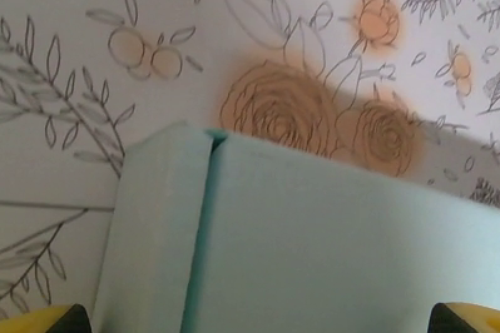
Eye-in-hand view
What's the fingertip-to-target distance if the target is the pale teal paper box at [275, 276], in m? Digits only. 0.012
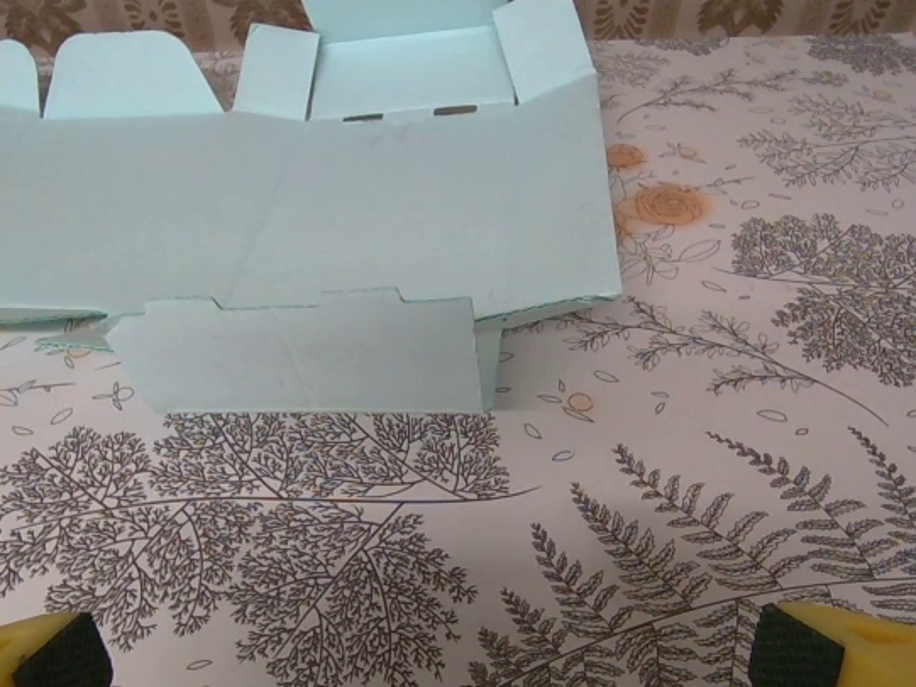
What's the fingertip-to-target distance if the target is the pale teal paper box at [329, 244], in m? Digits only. 0.199
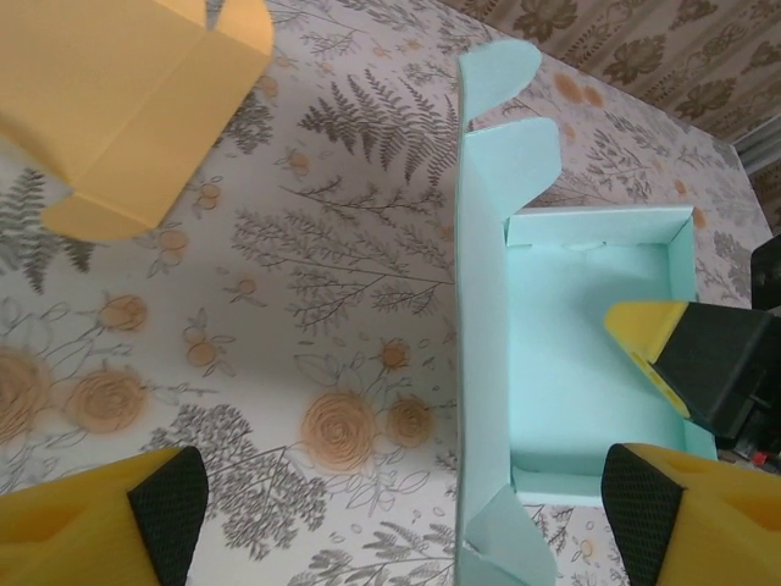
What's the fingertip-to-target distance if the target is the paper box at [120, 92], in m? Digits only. 0.258
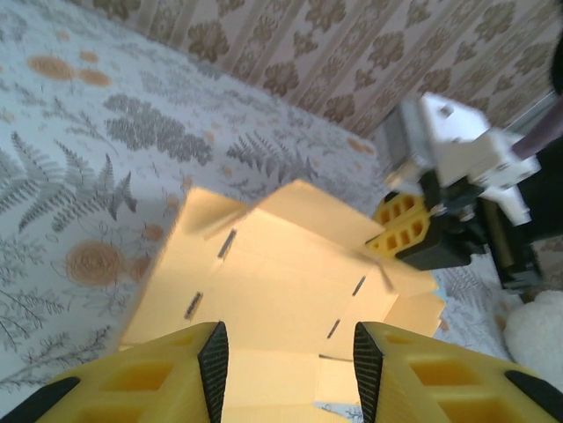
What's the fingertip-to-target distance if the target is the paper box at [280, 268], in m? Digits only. 0.146
